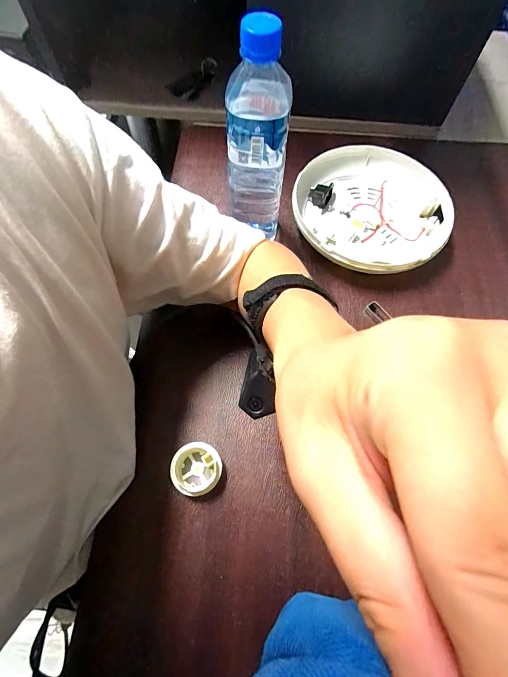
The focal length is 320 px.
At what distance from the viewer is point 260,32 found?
25.5cm

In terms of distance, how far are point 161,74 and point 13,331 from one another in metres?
0.538

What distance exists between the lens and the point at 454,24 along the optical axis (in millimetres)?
387

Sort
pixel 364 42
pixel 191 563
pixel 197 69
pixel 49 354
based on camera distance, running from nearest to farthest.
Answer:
pixel 49 354 < pixel 191 563 < pixel 364 42 < pixel 197 69

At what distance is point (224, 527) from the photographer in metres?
0.299

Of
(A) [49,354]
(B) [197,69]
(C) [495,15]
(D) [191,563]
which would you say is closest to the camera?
(A) [49,354]

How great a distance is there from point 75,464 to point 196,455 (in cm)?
11.9

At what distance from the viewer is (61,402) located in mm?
217

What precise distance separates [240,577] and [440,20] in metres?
0.622

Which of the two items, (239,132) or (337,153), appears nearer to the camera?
(239,132)

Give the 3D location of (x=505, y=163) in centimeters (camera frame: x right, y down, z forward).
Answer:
(40.9, -28.3, 54.2)

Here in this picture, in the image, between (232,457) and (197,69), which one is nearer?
(232,457)

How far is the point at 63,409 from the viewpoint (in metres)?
0.219

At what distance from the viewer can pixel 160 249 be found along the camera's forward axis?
25.6cm

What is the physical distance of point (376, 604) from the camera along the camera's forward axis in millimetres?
67

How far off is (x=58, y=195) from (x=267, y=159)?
8.18 inches

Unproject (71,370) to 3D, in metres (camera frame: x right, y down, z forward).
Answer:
(-0.127, 0.023, 0.223)

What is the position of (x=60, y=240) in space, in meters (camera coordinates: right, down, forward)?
(-0.122, -0.061, 0.205)

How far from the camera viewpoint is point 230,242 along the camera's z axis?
0.291m

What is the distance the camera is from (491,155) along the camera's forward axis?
1.791 feet

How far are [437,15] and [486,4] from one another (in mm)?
46

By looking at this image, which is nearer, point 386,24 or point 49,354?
point 49,354

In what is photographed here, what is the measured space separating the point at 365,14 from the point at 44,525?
0.619 meters
